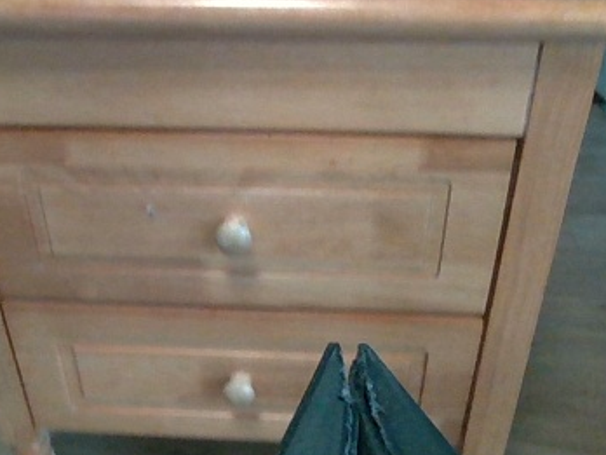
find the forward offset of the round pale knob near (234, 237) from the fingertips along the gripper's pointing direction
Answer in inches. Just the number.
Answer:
12.7
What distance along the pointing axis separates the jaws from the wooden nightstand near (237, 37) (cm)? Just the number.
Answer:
32.1
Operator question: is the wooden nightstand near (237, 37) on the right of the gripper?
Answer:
no
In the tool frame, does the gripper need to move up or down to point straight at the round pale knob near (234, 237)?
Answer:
down
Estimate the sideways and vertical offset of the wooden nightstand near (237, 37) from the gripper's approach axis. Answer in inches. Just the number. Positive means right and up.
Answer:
(-1.2, -1.9)
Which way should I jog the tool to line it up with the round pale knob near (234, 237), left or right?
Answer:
left
